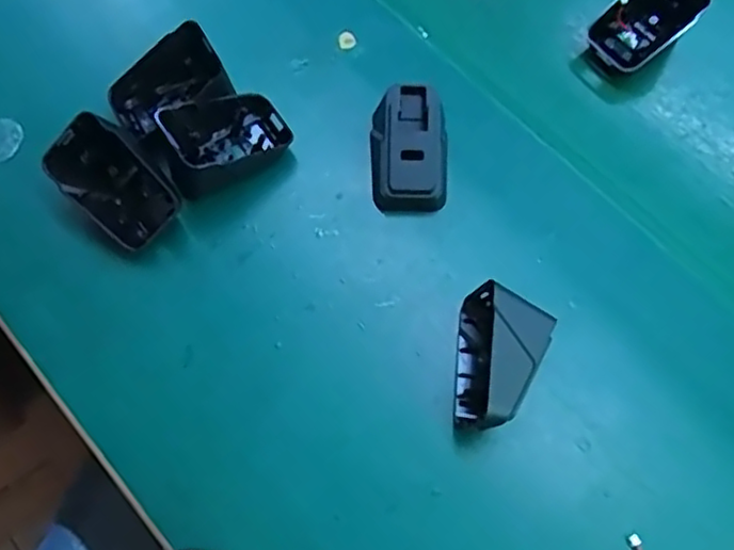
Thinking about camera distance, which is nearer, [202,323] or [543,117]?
[202,323]

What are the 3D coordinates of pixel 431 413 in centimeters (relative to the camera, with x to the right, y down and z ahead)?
(3.3, 7.0, 34.4)

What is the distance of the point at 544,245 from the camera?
383mm

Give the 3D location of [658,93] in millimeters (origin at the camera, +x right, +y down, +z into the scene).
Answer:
(186, -116, 433)

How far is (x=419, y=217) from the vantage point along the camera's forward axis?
15.25 inches

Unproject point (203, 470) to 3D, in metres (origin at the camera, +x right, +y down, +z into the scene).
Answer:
(-0.081, 0.097, 0.337)

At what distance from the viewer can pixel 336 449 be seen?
34.0 centimetres

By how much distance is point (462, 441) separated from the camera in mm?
340

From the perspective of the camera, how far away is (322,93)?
16.44 inches

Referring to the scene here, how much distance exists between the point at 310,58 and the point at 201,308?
0.568 ft

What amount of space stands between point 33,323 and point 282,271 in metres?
0.137

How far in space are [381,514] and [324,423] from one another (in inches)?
2.03

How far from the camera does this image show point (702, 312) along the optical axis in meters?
0.375

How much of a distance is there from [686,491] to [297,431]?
0.193m

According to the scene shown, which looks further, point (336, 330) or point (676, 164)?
point (676, 164)

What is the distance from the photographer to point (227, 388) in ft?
1.148

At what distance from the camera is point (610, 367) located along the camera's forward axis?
356 mm

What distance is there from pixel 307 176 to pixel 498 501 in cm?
20.4

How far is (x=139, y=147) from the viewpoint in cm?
38.5

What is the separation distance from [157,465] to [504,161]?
10.09 inches

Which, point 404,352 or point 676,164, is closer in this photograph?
point 404,352

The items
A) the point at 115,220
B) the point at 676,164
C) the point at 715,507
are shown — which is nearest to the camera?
the point at 715,507

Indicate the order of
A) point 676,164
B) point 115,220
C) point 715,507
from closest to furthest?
point 715,507
point 115,220
point 676,164
